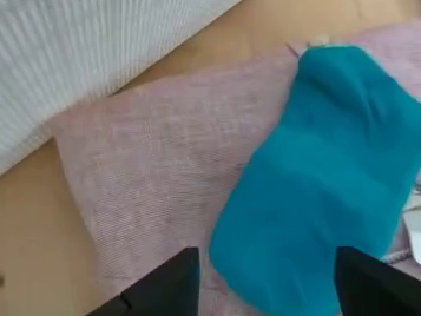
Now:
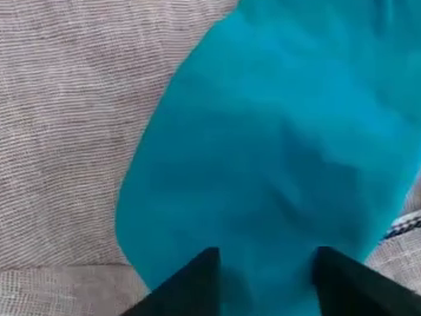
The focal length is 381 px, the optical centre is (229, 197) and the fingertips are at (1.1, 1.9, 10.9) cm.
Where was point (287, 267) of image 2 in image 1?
[320, 278]
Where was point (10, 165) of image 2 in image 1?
[146, 216]
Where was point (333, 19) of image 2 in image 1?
[338, 128]
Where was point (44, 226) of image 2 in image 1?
[164, 254]
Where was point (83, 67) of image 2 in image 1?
[186, 160]
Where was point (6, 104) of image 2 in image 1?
[145, 181]
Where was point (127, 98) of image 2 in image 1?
[212, 178]
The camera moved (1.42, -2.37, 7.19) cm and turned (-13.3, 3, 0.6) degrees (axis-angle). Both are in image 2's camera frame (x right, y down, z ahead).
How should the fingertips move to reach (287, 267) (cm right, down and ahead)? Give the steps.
Same point in image 1: (320, 278)
Lens distortion: small
Without the rotation = (320, 278) rotated by (13.3, -3, -0.6) degrees = (298, 187)
Parallax in y = 187 - 267 = -80 px
Pixels from centre = 187 - 197 = -10 px
Depth = (focal length × move down - pixels from centre × move ahead) / parallax = (381 × (-2.37) - (-10) × 7.19) / (-80) = (-902.97 - (-71.9)) / (-80) = -831.07 / (-80) = 10.4 cm
Right of the camera = (x - centre x) × depth / focal length = (287 - 229) × 10.4 / 381 = 1.6 cm
Down from the camera = (y - centre y) × depth / focal length = (267 - 197) × 10.4 / 381 = 1.9 cm
Offset = (right, down, depth) - fingertips = (1.6, 1.9, 10.4) - (1.1, 1.9, 10.9) = (0.5, 0.0, -0.5) cm
Between the fingers? yes
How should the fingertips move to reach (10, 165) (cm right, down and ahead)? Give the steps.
Same point in image 1: (146, 216)
Lens distortion: small
Without the rotation = (146, 216) rotated by (13.3, -3, -0.6) degrees = (123, 127)
Parallax in x = 123 - 10 = 113 px
Pixels from centre = 123 - 229 = -106 px
Depth = (focal length × move right - pixels from centre × move ahead) / parallax = (381 × 1.42 - (-106) × 7.19) / 113 = (541.02 - (-762.14)) / 113 = 1303.16 / 113 = 11.5 cm
Right of the camera = (x - centre x) × depth / focal length = (10 - 229) × 11.5 / 381 = -6.6 cm
Down from the camera = (y - centre y) × depth / focal length = (165 - 197) × 11.5 / 381 = -1.0 cm
Offset = (right, down, depth) - fingertips = (-6.6, -1.0, 11.5) - (1.1, 1.9, 10.9) = (-7.7, -2.9, 0.6) cm
Between the fingers? no
